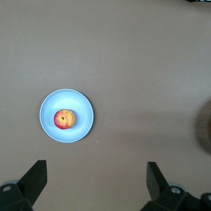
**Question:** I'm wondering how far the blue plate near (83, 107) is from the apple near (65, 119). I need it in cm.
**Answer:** I'd say 8.6 centimeters.

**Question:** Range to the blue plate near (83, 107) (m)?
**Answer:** The camera is 0.644 meters from the blue plate near (83, 107).

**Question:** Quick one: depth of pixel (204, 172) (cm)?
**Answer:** Its depth is about 65.4 centimeters.

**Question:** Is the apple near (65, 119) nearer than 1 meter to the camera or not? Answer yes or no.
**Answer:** yes

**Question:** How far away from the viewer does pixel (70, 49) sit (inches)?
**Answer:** It's roughly 25.1 inches from the lens.

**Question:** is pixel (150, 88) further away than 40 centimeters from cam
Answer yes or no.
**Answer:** yes

